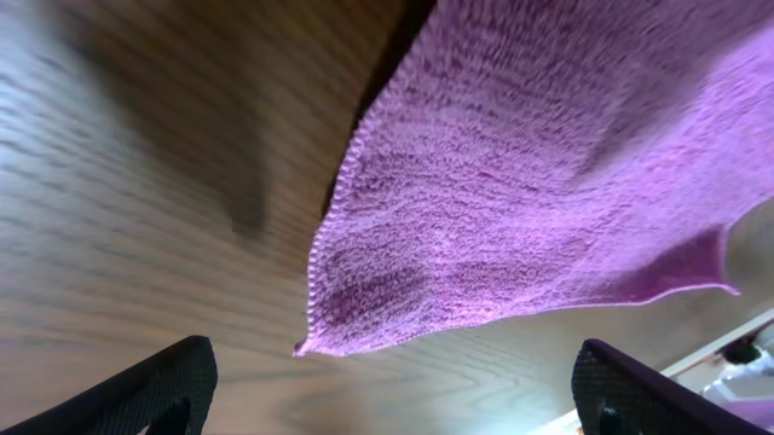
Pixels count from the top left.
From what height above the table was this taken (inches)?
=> The camera is at 3.1 in.
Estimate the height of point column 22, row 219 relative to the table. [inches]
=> It's 0.0 in up.
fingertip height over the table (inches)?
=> The tips are 1.7 in up.
